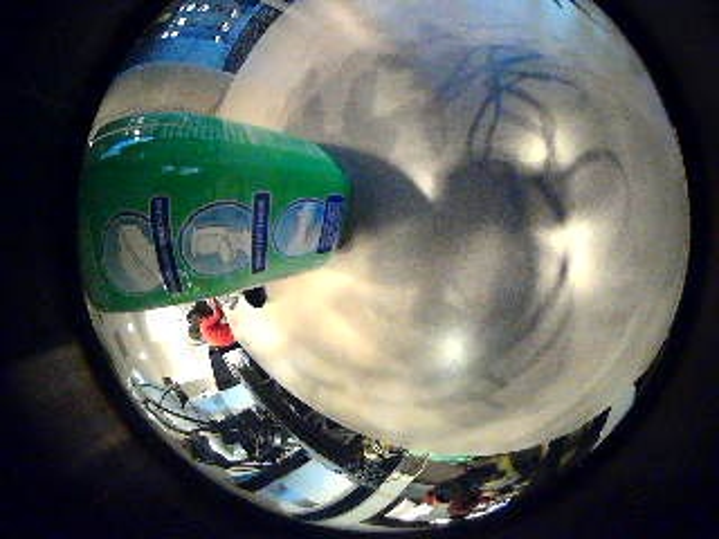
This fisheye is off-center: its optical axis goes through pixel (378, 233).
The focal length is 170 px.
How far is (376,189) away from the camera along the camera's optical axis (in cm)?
8.5

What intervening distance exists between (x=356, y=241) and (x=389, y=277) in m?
0.03

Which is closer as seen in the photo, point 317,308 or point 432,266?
point 432,266

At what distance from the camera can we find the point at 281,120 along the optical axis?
129 mm

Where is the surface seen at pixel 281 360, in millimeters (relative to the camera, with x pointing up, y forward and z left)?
(-192, 172, 144)

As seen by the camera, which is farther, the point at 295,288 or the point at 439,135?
the point at 295,288

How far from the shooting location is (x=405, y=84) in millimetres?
73

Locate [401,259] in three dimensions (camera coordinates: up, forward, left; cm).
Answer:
(-1.7, 7.9, -0.8)

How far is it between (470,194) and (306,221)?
67mm

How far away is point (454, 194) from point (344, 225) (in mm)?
59

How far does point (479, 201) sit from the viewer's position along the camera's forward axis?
0.203ft

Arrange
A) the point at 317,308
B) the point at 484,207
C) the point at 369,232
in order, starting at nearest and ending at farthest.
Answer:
1. the point at 484,207
2. the point at 369,232
3. the point at 317,308

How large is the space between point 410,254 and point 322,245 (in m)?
0.04

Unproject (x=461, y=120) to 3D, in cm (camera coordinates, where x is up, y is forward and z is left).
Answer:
(4.6, 6.2, -3.4)

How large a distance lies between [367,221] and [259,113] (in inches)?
8.75

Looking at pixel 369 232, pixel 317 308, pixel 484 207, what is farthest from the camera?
pixel 317 308

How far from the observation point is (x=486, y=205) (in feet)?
0.20

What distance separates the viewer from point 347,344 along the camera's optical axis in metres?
0.10

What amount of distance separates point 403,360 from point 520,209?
9.8cm

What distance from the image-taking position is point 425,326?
7.4 centimetres

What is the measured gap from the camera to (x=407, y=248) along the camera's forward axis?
0.255 feet

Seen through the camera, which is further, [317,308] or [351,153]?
[317,308]

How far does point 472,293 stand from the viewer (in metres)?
0.06
